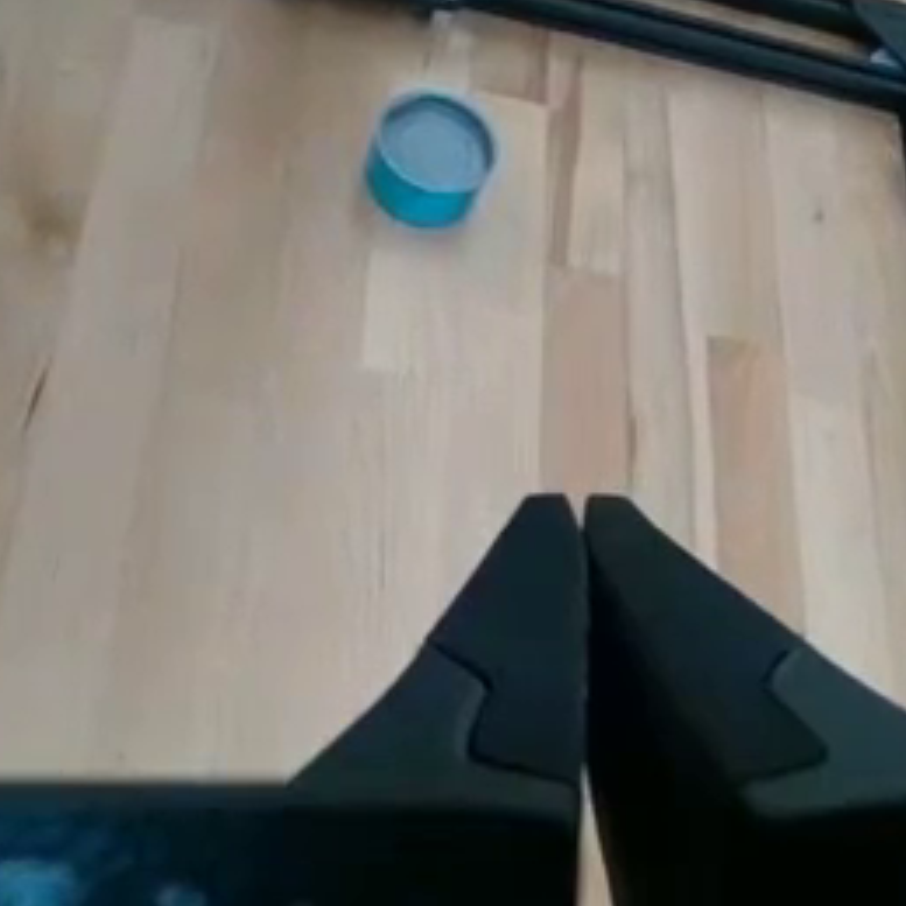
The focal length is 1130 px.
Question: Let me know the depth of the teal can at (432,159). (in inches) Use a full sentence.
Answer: Measured from the camera, the teal can at (432,159) is 23.1 in away.

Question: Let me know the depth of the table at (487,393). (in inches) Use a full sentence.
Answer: Measured from the camera, the table at (487,393) is 22.4 in away.

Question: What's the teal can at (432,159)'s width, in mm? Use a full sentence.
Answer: The real-world width of the teal can at (432,159) is close to 62 mm.

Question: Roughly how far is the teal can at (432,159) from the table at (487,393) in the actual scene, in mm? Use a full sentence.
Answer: The Euclidean distance from the teal can at (432,159) to the table at (487,393) measures 126 mm.

